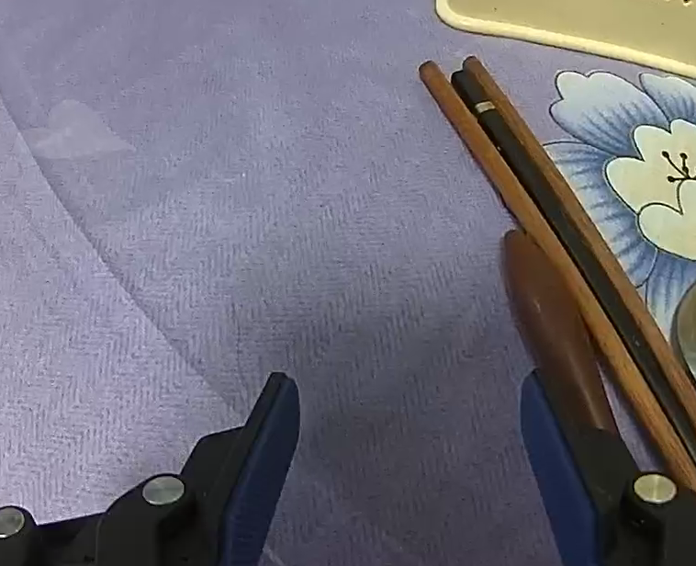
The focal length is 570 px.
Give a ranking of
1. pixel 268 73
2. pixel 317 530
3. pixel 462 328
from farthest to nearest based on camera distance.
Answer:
pixel 268 73, pixel 462 328, pixel 317 530

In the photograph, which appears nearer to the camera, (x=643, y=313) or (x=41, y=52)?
(x=643, y=313)

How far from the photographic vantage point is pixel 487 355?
146mm

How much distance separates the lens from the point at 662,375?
0.436 feet

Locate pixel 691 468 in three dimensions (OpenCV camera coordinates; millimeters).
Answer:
(87, 51, 121)

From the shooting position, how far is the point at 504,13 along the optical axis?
205 mm

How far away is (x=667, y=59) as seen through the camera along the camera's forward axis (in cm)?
20.6

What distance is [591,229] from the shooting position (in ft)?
0.517

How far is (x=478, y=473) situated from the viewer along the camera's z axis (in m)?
0.131

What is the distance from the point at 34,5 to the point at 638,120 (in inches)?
10.97

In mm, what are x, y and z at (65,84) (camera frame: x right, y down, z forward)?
(-114, -75, 192)

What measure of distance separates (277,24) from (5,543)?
0.667ft

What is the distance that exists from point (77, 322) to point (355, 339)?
0.079 m

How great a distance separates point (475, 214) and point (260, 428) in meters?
0.101

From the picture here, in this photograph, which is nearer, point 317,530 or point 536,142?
point 317,530

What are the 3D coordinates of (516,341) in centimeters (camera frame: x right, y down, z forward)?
(4.5, 1.6, 14.8)

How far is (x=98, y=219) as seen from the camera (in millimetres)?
163

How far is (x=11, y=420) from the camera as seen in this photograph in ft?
0.433

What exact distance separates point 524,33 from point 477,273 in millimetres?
118

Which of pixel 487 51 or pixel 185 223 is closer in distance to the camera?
pixel 185 223

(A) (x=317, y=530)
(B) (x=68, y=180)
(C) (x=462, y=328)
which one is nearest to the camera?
(A) (x=317, y=530)

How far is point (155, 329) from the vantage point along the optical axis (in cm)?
14.7

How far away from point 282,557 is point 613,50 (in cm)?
22.5
